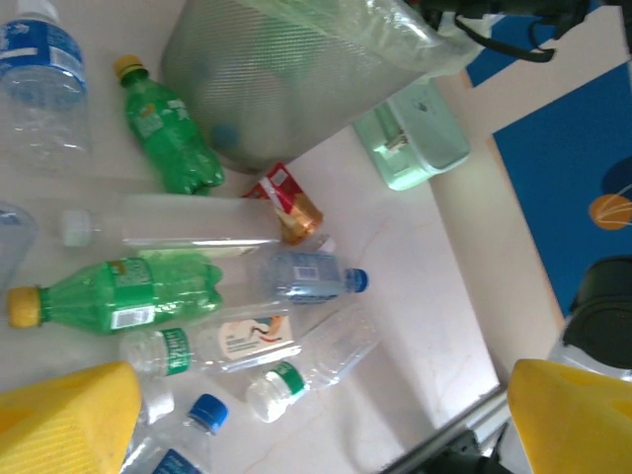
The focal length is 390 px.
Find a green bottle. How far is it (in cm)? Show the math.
Position in the image: (170, 137)
Opposite edges: (123, 56), (204, 195)
Apparent size = √((204 − 123)² + (195 − 56)²) = 161 px
Real size ≈ 16.5 cm
Distance = focal length × real size ÷ apparent size = 390 × 16.5 ÷ 161 = 40.0 cm
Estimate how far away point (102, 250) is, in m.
0.328
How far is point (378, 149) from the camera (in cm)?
66.8
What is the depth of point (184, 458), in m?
0.291
